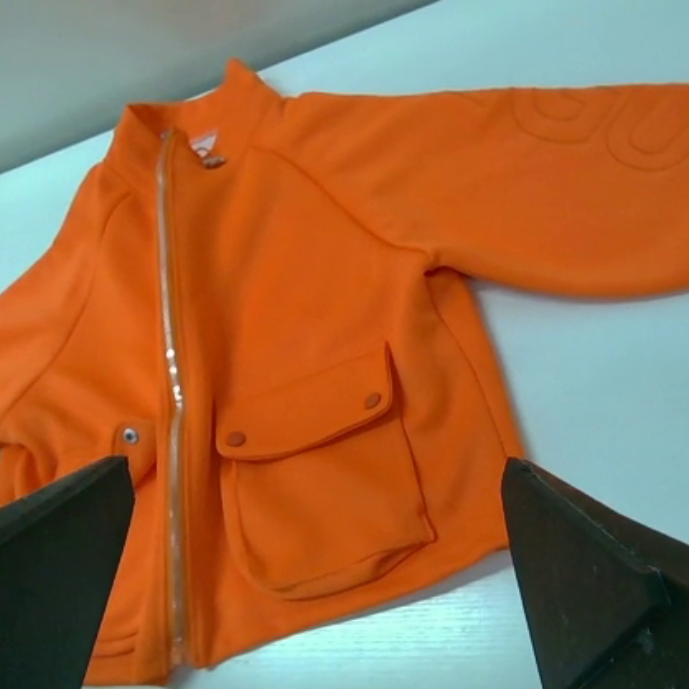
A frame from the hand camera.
Input: The zipper teeth at 177,581: left or right of the hand?
Output: Left, judging by the image.
Input: What's the approach distance from the fingertips to the zipper teeth at 177,581?
Output: It's 126mm.
